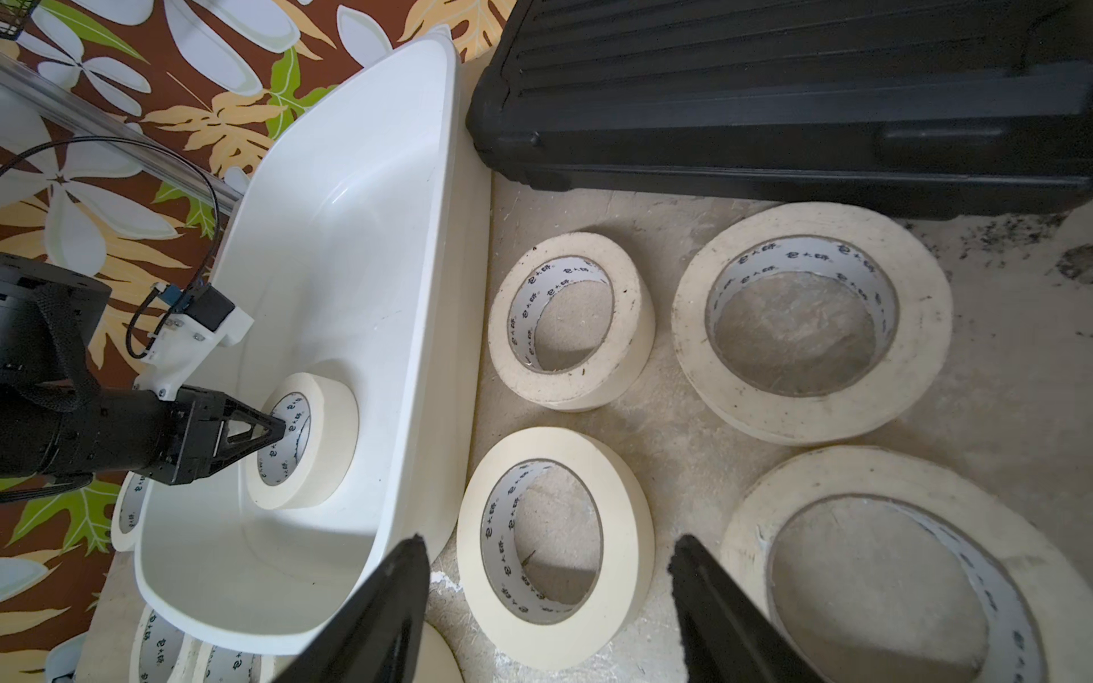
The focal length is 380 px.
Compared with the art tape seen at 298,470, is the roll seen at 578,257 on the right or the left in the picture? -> right
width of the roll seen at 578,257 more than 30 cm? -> nope
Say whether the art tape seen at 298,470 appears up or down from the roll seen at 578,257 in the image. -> down
